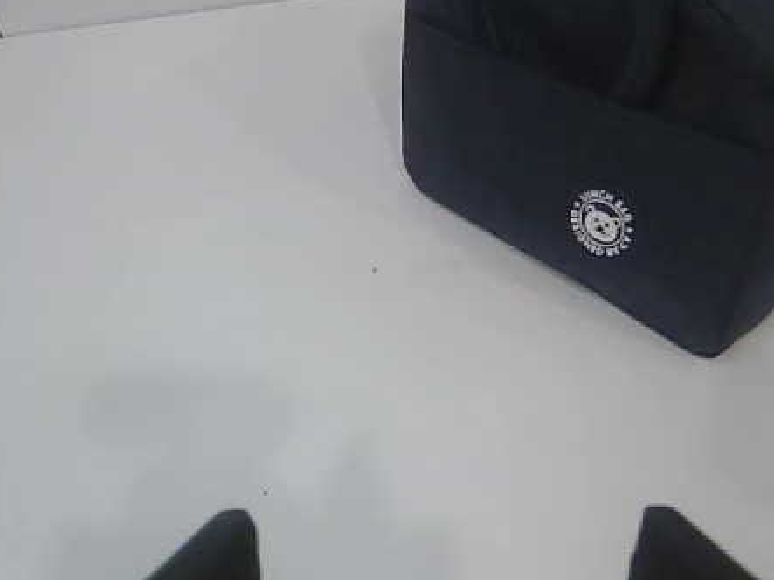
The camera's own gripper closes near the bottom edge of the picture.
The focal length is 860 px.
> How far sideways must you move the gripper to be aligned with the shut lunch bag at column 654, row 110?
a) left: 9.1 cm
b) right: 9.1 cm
b)
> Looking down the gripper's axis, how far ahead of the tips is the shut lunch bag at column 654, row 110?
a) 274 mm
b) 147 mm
a)
